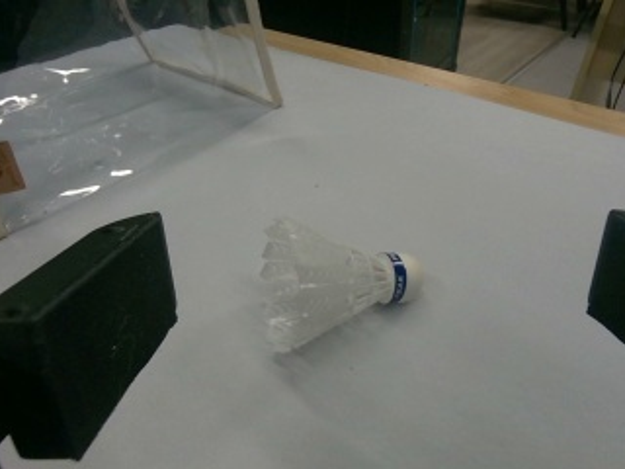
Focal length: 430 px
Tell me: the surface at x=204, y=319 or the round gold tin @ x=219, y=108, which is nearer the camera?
I don't see the round gold tin anywhere in the frame.
closer one? the surface at x=206, y=90 / the surface at x=598, y=69
Closer: the surface at x=206, y=90
Can you see the white shuttlecock?
yes
